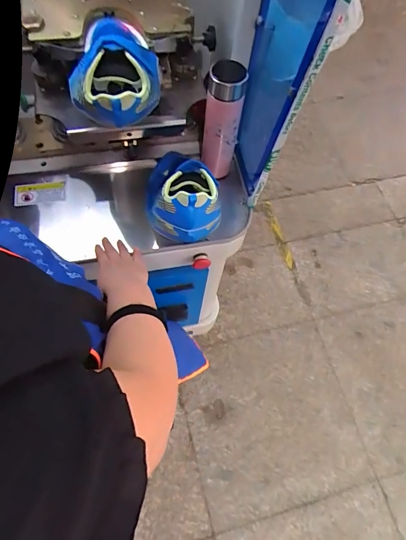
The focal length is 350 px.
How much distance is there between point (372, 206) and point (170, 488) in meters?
1.473

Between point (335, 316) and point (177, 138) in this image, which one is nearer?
point (177, 138)

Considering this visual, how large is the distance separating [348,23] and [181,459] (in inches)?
53.87

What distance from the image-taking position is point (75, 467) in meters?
0.211

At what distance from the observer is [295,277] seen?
1.554 metres

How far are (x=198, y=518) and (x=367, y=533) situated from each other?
569 mm

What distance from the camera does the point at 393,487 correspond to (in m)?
1.249

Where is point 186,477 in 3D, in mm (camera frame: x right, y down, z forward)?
(-56, 724, 1233)

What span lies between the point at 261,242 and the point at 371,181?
2.140 feet

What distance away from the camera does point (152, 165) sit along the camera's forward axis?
2.612 ft

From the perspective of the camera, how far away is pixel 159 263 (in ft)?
2.347

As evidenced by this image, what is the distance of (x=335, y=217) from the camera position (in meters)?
1.680

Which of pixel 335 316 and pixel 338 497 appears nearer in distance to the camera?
pixel 338 497

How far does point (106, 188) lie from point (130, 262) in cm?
28.0

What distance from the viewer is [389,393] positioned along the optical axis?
137.9 cm

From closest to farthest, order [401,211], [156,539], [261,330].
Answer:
[156,539] < [261,330] < [401,211]

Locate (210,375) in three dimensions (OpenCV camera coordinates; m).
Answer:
(0.029, 0.406, 1.367)

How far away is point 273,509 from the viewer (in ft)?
3.924

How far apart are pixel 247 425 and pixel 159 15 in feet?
4.099

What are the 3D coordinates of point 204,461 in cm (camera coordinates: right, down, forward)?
(0.6, 68.0, 125.3)

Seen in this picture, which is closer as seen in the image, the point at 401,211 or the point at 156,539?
the point at 156,539

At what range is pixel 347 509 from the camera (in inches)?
47.66

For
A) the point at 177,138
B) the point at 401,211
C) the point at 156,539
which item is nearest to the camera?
the point at 177,138
